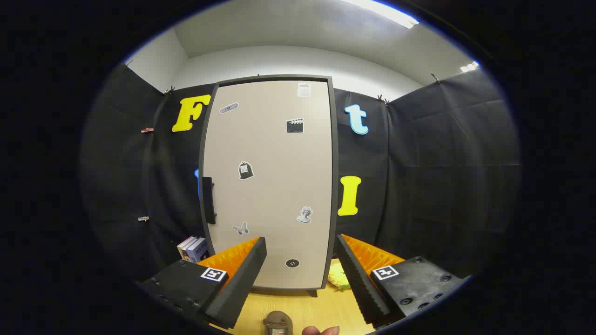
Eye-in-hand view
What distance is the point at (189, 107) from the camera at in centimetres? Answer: That's 78.3 cm.
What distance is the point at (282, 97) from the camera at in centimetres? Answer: That's 41.2 cm.
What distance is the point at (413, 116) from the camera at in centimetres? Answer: That's 77.6 cm.
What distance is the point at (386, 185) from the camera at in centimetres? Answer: That's 104.1 cm.
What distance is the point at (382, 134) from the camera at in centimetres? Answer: That's 103.4 cm.
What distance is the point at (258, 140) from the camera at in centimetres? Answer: That's 40.6 cm.
